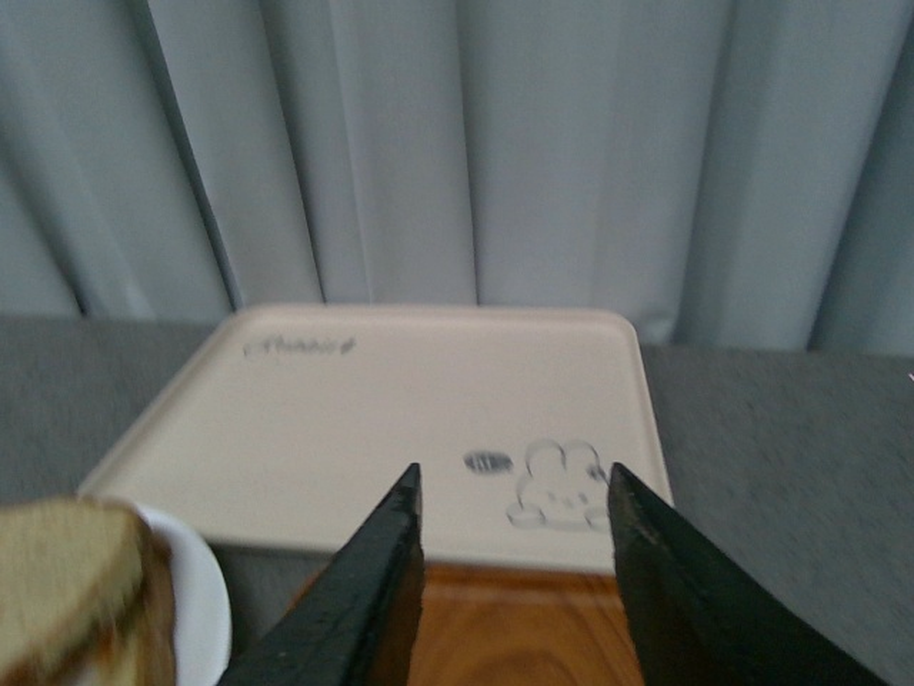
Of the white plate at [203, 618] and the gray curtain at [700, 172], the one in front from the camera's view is the white plate.
